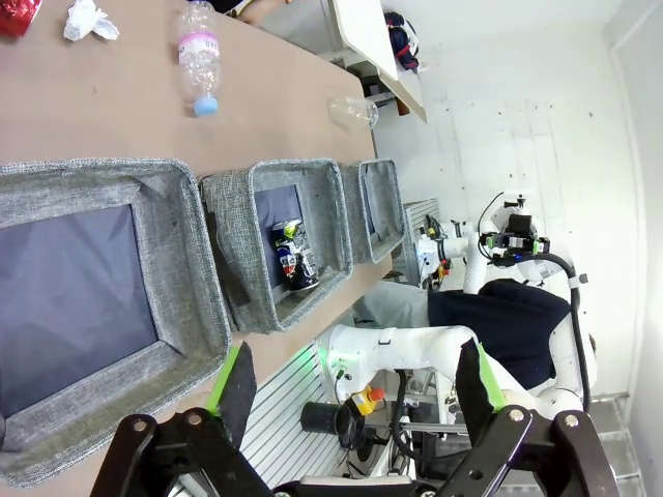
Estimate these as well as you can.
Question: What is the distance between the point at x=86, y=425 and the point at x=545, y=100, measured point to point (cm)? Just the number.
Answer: 372.5

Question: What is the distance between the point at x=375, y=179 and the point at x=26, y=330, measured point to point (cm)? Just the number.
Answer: 90.5

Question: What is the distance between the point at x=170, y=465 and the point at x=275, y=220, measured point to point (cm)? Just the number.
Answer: 54.0

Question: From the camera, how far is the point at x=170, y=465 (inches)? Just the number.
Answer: 3.6

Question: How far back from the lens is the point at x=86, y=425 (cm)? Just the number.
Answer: 26.9

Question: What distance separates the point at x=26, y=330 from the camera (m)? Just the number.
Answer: 0.247

